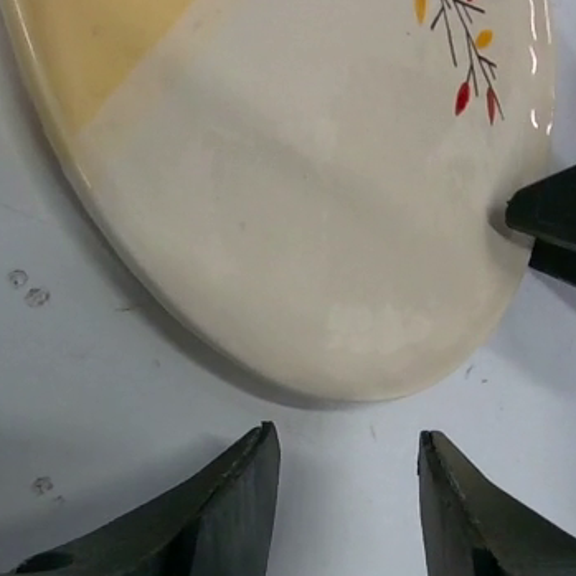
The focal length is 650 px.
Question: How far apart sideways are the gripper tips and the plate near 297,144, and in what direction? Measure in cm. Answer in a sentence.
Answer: The side offset from the fingertips to the plate near 297,144 works out to 1.5 centimeters to the left.

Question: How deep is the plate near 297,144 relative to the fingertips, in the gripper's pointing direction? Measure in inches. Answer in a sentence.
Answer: Measured along the approach axis, the fingertips are short of the plate near 297,144 by 3.0 inches.

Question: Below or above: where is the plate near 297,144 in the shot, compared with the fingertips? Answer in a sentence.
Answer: In the shot, the plate near 297,144 is above the fingertips.

